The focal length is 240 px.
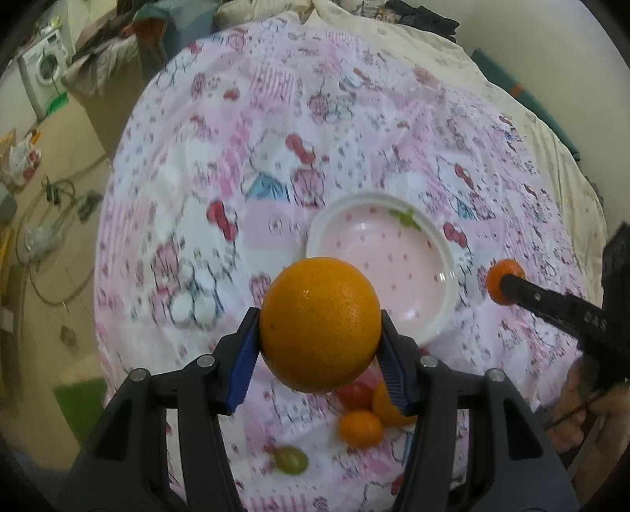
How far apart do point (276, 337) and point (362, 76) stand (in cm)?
60.4

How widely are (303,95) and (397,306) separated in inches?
15.43

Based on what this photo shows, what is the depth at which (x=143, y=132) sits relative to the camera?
0.244 m

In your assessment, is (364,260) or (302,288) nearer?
(302,288)

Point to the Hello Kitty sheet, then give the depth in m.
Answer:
(275, 138), 0.317 m

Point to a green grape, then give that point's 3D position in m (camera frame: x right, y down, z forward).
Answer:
[290,460], at (-0.023, 0.181, 0.153)

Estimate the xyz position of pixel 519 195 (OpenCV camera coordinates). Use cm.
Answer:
(49.0, -13.7, 42.2)

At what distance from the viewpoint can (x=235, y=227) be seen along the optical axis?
9.65 inches

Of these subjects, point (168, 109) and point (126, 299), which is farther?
point (168, 109)

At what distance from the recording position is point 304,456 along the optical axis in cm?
16.1

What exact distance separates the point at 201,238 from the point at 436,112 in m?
0.550

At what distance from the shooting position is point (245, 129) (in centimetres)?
30.9

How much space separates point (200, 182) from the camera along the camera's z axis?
23.7 centimetres

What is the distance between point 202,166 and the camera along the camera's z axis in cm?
24.7

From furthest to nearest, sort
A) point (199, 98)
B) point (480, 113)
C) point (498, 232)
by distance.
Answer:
point (480, 113)
point (498, 232)
point (199, 98)

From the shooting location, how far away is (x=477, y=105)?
0.606m

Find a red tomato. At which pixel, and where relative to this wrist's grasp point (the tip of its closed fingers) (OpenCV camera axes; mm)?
(355,395), offset (37, 100, 70)

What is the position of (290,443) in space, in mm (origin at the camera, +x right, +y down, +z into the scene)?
(-24, 179, 176)

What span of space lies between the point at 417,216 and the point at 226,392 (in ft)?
1.033

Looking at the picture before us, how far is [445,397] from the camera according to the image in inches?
2.06
